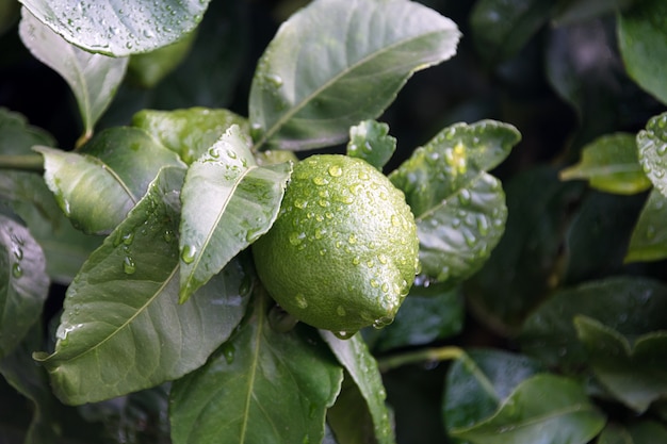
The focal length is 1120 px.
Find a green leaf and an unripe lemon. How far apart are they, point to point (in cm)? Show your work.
Green leaf: pixel (140, 308), depth ≈ 36.6 cm
Unripe lemon: pixel (340, 246), depth ≈ 35.0 cm
Gap across the image ≈ 6.8 cm
Depth gap = 36.6 − 35.0 = 1.6 cm
Straight-line distance = √(gap across the image² + depth gap²) = √(6.8² + 1.6²) = 7.0 cm
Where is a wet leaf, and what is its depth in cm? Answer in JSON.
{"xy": [226, 207], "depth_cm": 33.8}
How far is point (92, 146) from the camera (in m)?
0.410
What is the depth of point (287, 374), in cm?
38.6
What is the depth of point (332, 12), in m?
0.428
